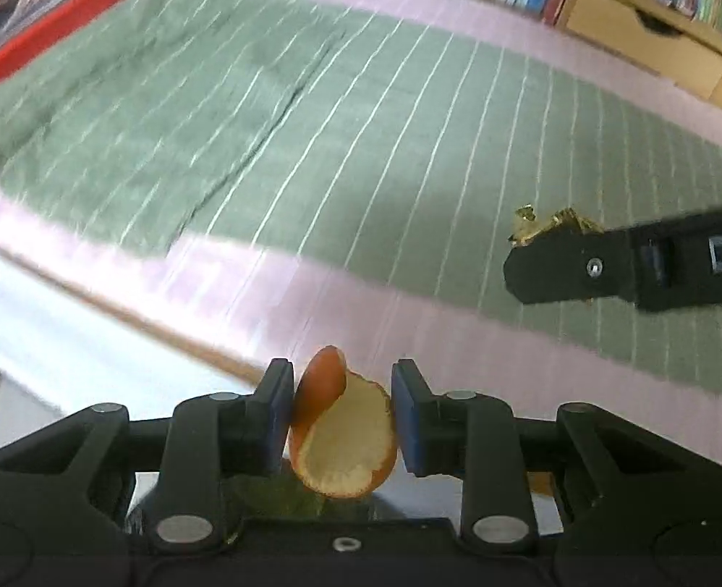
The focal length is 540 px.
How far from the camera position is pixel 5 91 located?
32.2 centimetres

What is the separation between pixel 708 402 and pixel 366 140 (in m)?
0.331

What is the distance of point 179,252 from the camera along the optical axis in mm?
326

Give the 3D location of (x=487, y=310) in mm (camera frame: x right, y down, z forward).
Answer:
(82, 11, 344)

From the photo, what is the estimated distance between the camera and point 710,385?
0.337 meters

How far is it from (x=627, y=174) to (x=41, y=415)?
0.966 m

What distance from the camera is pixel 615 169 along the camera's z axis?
458 millimetres

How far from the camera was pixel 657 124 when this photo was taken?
0.528 meters

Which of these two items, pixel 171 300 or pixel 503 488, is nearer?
pixel 503 488

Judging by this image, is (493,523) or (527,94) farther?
(527,94)

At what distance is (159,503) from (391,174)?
0.352m

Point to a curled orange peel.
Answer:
[343, 438]

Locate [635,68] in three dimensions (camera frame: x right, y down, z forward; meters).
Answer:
(0.368, -0.289, 0.607)

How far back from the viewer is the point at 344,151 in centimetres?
39.8

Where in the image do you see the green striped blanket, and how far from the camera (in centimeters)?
(350, 112), 42.9 centimeters

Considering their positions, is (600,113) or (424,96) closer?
(424,96)

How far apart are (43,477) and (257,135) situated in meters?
0.361

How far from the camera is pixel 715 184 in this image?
48.5cm

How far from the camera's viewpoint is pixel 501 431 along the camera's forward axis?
0.293 feet
